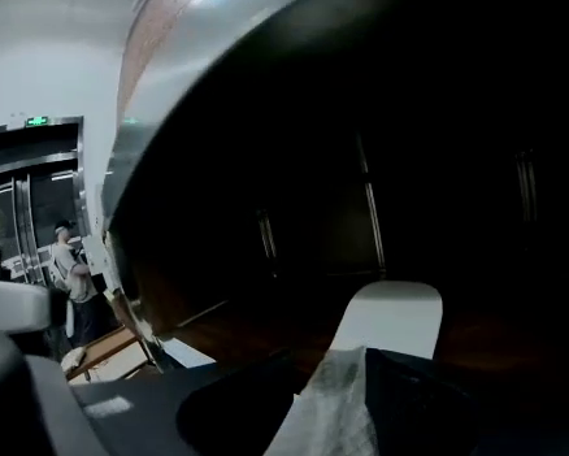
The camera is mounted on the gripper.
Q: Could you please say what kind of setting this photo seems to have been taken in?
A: It seems to be an indoor space with pale walls and a doorway.
Q: Checking: how far is the point at (365,260) from my camera right now?
A: Around 0.474 metres.
Q: Are the camera and the point at (391,311) less than 0.4 metres apart? Answer yes or no.
A: yes
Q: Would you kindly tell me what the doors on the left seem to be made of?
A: Glass with metal frames
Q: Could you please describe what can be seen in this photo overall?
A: Much of the view is taken up by a very dark, curved opening with a pale rim, and a pale rounded shape and some whitish, cloth-like material are in front of it. On the left, someone in a cap and a light top stands near dark glass doors with a lit green sign above them. Dark and grey equipment parts fill the lower left.
Q: Can you estimate how far the point at (365,260) is from the point at (391,311)?
A: ~0.296 metres
